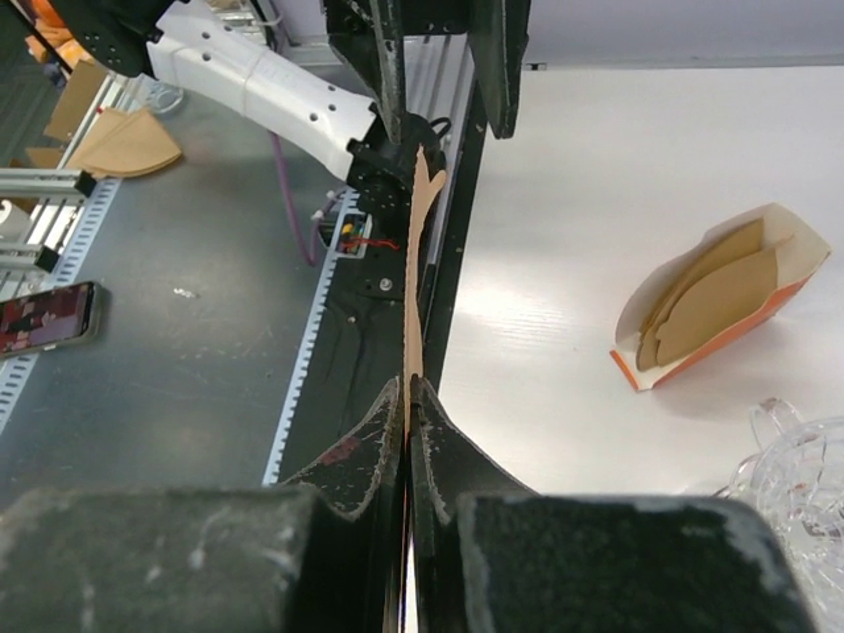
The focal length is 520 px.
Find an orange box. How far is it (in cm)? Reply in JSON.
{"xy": [752, 263], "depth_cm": 41.1}
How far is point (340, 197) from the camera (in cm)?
63.3
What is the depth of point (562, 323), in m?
0.518
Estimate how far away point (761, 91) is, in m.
0.579
